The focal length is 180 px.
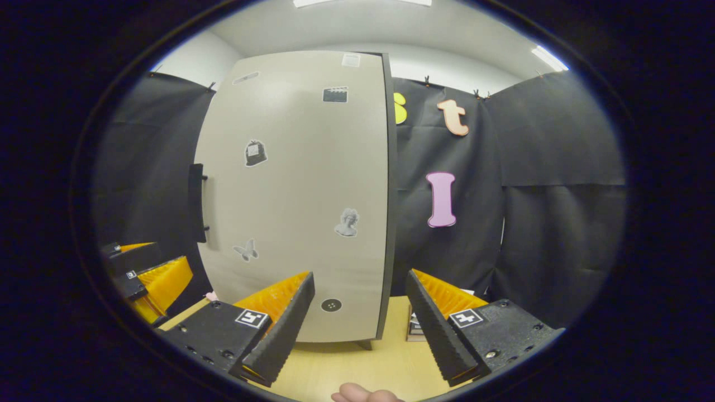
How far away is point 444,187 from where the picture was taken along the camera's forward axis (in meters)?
0.751

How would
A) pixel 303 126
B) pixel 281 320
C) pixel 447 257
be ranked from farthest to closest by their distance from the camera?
pixel 447 257, pixel 303 126, pixel 281 320

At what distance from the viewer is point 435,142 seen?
79.8 cm

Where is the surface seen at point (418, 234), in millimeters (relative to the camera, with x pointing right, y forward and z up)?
(259, 743, -146)

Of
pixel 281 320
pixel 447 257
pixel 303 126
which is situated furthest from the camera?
pixel 447 257

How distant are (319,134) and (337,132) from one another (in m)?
0.023

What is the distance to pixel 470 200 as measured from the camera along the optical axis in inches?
29.47

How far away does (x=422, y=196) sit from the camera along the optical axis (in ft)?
2.504

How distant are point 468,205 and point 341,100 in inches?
31.35

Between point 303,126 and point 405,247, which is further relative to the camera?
point 405,247

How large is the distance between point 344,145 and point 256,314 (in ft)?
0.687

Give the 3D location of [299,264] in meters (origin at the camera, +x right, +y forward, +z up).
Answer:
(-0.078, 0.214, -0.088)

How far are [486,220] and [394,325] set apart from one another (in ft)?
2.301

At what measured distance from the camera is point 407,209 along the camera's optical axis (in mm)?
758

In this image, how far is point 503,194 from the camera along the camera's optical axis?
73.4 centimetres

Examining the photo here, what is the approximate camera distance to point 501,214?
72.7cm

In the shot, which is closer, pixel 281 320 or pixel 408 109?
pixel 281 320

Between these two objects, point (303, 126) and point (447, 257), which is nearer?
point (303, 126)

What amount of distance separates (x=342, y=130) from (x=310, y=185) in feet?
0.288

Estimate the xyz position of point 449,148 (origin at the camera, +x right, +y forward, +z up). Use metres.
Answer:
(0.464, 0.790, 0.331)

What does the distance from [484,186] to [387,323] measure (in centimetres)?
83.0

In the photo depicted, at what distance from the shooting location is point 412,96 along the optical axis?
2.767 feet

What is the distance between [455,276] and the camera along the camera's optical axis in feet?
2.382
